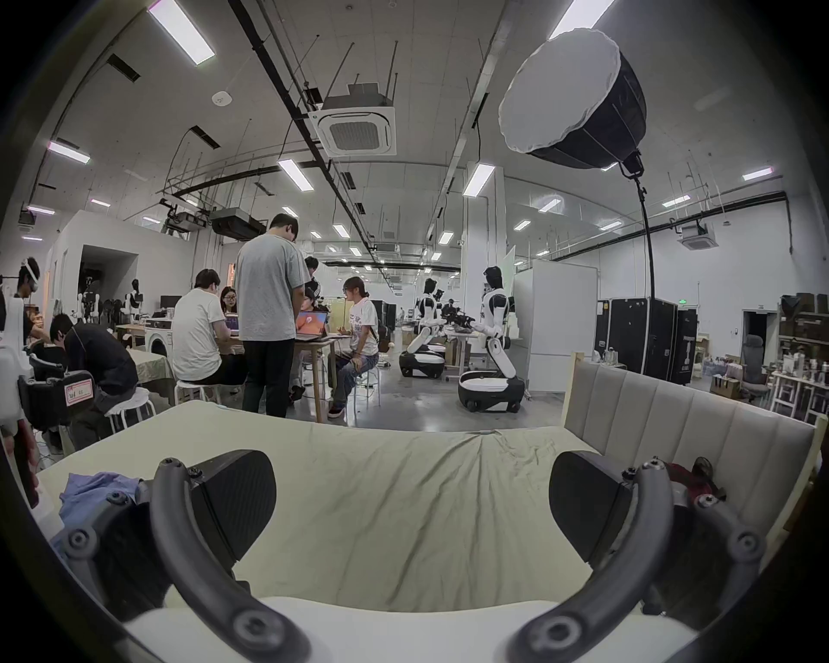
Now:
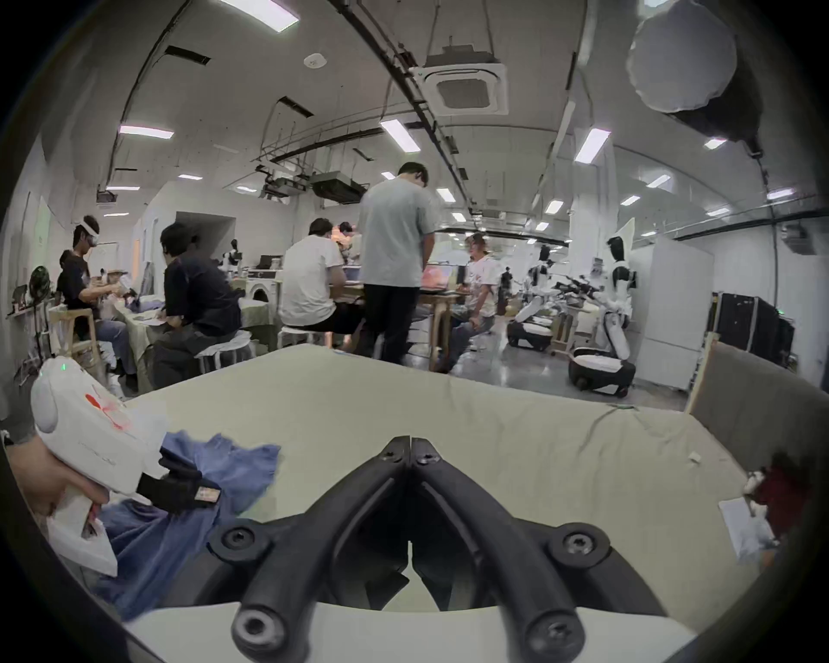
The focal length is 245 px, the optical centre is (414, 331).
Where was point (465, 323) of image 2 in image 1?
[347, 364]
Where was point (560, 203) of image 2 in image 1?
[450, 235]
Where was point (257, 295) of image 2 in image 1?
[155, 346]
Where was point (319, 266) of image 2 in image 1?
[203, 321]
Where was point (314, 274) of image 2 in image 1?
[199, 330]
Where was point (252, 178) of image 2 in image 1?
[156, 211]
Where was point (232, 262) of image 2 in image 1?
[133, 304]
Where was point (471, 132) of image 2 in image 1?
[368, 168]
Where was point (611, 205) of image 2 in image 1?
[499, 233]
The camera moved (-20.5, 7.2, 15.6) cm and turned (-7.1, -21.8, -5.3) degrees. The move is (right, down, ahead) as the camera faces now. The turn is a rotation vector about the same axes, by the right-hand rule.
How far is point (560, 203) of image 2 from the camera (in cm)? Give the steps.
Match in image 1: (450, 235)
Lens distortion: too large to triangulate
Depth by eye: about 514.9 cm
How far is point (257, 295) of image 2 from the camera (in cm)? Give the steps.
Match in image 1: (155, 346)
Lens distortion: too large to triangulate
Depth by eye: about 242.4 cm
